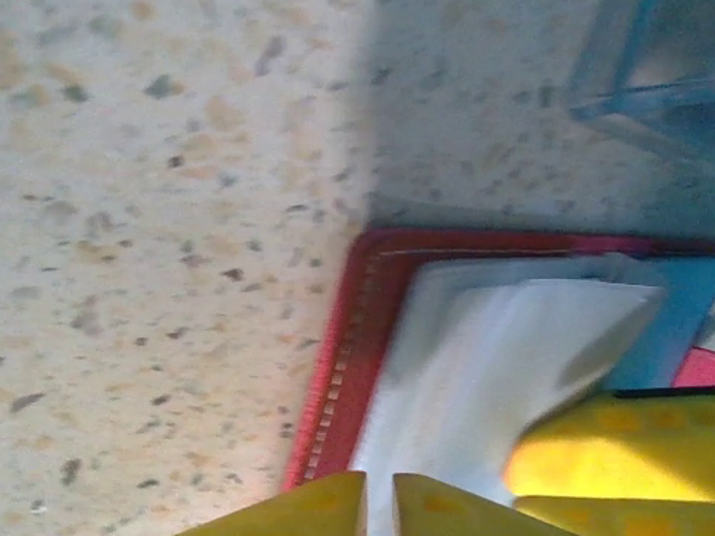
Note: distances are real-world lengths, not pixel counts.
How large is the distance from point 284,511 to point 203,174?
4.5 cm

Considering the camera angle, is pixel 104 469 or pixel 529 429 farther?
pixel 529 429

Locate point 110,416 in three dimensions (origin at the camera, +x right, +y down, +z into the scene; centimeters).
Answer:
(-3.4, 2.1, 7.9)

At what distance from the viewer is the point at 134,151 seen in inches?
2.60

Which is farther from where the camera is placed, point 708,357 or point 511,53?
point 708,357

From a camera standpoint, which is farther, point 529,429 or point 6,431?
point 529,429

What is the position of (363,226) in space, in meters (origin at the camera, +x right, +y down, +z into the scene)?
(0.001, -0.006, 0.091)

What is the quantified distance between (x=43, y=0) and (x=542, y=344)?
0.113 m

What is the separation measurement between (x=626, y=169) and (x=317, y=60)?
0.283 feet

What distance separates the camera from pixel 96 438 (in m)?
0.079

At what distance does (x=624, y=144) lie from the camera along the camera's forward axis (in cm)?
12.4

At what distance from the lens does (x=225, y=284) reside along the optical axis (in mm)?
81

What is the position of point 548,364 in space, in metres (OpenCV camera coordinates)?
(0.046, 0.023, 0.136)

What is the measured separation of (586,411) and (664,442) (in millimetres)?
21

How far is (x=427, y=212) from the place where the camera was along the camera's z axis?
98mm

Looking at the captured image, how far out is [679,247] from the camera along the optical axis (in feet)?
0.535

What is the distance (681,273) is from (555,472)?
0.071 m

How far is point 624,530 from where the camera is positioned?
11.0 centimetres

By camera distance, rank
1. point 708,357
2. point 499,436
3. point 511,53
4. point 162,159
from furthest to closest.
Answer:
1. point 708,357
2. point 499,436
3. point 511,53
4. point 162,159

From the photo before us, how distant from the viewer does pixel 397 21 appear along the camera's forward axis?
3.09 inches

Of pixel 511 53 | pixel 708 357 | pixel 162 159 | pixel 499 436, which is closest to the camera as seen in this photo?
pixel 162 159

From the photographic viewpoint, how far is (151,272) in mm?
74
